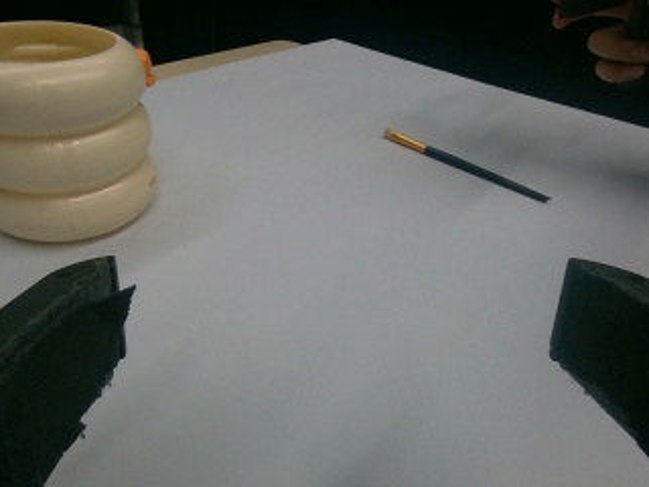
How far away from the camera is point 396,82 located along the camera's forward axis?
545mm

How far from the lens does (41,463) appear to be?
0.191ft

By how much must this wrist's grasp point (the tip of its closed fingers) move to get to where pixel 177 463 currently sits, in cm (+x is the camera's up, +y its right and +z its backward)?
(-7.7, -5.9, -5.0)

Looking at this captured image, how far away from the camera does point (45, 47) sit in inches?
10.02

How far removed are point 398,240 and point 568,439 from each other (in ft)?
0.471

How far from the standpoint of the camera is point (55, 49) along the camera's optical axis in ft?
0.843

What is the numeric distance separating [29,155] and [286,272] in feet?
0.476

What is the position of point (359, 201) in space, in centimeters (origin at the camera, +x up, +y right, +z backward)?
(3.1, 2.5, -32.6)

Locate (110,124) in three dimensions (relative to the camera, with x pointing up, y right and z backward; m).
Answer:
(0.062, -0.112, -0.224)

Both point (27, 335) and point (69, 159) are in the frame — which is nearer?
point (27, 335)

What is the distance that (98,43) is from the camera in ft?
0.816

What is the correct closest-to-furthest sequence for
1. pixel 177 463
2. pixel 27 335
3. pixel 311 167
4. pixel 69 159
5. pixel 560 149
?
pixel 27 335 < pixel 177 463 < pixel 69 159 < pixel 311 167 < pixel 560 149

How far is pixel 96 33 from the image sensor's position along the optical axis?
0.812 ft

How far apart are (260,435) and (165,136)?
27.3 centimetres

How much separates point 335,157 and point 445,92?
24.2cm

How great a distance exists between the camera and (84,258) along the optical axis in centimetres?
24.1

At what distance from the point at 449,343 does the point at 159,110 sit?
0.327m

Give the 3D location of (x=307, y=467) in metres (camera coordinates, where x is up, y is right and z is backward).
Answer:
(-0.088, -0.007, -0.171)

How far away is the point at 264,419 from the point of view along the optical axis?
18.4cm

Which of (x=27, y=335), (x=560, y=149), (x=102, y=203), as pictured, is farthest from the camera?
(x=560, y=149)

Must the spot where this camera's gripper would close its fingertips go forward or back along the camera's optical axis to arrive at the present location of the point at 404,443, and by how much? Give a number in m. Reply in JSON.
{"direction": "forward", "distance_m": 0.072}

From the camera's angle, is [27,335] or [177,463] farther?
[177,463]

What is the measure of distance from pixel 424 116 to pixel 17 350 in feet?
1.528

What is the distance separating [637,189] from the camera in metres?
0.401

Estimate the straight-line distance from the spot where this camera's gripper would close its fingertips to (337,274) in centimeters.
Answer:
14.7

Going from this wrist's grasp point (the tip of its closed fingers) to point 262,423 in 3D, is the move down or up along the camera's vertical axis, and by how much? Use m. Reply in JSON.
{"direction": "down", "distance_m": 0.068}

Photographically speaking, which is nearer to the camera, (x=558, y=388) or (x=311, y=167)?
(x=558, y=388)
